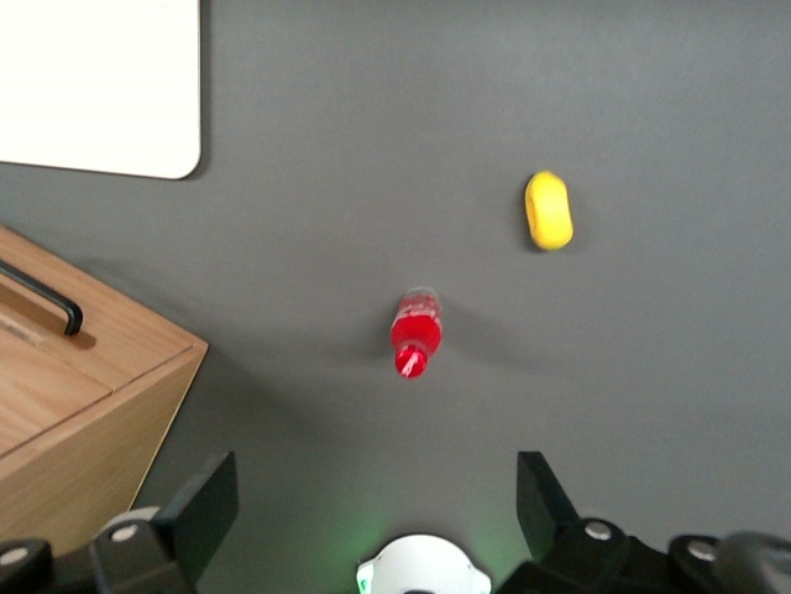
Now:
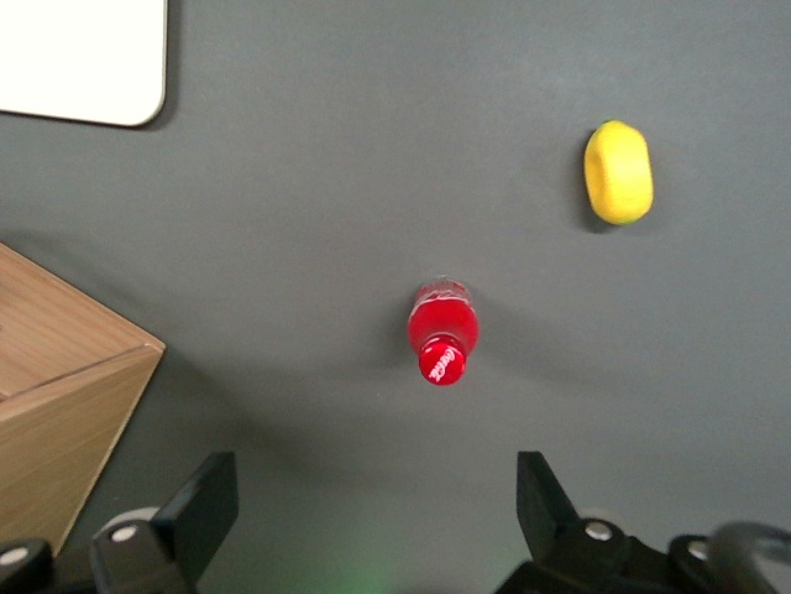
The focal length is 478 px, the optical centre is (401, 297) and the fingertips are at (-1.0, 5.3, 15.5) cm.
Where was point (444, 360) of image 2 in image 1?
[411, 361]
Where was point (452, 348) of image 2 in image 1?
[417, 353]
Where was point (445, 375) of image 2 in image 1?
[412, 371]
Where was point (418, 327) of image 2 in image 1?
[395, 335]
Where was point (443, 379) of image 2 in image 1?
[411, 374]
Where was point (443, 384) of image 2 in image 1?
[411, 377]
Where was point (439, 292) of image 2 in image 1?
[412, 307]
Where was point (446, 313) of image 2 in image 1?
[415, 327]
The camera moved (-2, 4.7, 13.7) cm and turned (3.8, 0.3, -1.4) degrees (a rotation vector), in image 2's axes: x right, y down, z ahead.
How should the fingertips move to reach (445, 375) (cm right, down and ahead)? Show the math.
Same point in image 1: (412, 371)
Lens distortion: small
With the camera's turn undone = (412, 371) rotated by (-3.8, -0.3, 1.4) degrees = (407, 404)
Parallax in x = 407 − 445 = -38 px
Pixels from centre = 407 − 401 = 6 px
Depth = (focal length × move right − pixels from centre × move ahead) / parallax = (478 × (-2) − 6 × 13.7) / (-38) = (-956 − 82.2) / (-38) = -1038.2 / (-38) = 27.3 cm
Right of the camera = (x − centre x) × depth / focal length = (445 − 401) × 27.3 / 478 = 2.5 cm
Down from the camera = (y − centre y) × depth / focal length = (375 − 297) × 27.3 / 478 = 4.5 cm
From the fingertips = (right, down, depth) − fingertips = (2.5, 4.5, 27.3) − (-1.0, 5.3, 15.5) = (3.5, -0.8, 11.8) cm
Would the fingertips close on that exact spot? no
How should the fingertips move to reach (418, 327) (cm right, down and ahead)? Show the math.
Same point in image 1: (395, 335)
Lens distortion: small
With the camera's turn undone = (395, 335) rotated by (-3.8, -0.3, 1.4) degrees = (391, 367)
Parallax in y = 367 − 327 = 40 px
Pixels from centre = 367 − 297 = 70 px
Depth = (focal length × move down − pixels from centre × move ahead) / parallax = (478 × 4.7 − 70 × 13.7) / 40 = (2246.6 − 959) / 40 = 1287.6 / 40 = 32.2 cm
Right of the camera = (x − centre x) × depth / focal length = (418 − 401) × 32.2 / 478 = 1.1 cm
Down from the camera = (y − centre y) × depth / focal length = (327 − 297) × 32.2 / 478 = 2.0 cm
From the fingertips = (right, down, depth) − fingertips = (1.1, 2.0, 32.2) − (-1.0, 5.3, 15.5) = (2.1, -3.3, 16.7) cm
Would the fingertips close on that exact spot? no
